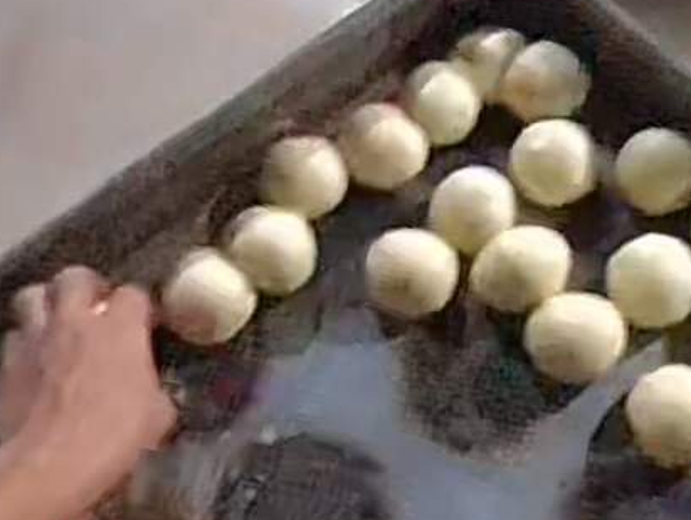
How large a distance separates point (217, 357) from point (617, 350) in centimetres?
21.9

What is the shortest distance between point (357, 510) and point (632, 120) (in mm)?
281

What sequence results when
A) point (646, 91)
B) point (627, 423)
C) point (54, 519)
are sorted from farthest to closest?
point (646, 91) > point (627, 423) > point (54, 519)

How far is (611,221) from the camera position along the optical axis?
0.605 metres

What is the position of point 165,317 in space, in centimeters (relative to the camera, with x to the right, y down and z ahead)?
(-9.5, 3.0, 55.5)

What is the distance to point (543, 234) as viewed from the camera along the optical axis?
1.850 ft

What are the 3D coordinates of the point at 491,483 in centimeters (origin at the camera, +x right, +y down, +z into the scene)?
(7.7, 11.8, 53.4)

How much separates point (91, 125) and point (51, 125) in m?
0.032

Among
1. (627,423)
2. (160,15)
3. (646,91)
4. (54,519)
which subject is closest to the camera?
(54,519)

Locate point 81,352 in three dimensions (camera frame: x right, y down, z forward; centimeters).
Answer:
(-11.9, 4.2, 47.4)

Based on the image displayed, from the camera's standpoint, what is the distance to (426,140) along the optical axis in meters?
0.609

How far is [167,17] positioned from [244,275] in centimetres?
34.9

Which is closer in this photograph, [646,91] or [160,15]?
[646,91]

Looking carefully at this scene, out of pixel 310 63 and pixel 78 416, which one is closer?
pixel 78 416

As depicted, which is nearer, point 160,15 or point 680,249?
point 680,249

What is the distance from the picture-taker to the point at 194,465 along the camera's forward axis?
541mm

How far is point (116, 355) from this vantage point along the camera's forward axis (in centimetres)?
48.5

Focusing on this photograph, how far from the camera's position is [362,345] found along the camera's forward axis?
1.878ft

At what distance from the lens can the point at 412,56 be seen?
25.12 inches

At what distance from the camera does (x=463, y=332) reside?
0.570m

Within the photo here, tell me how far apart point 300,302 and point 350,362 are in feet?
0.148

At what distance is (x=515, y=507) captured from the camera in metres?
0.527

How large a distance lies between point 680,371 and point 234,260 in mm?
251
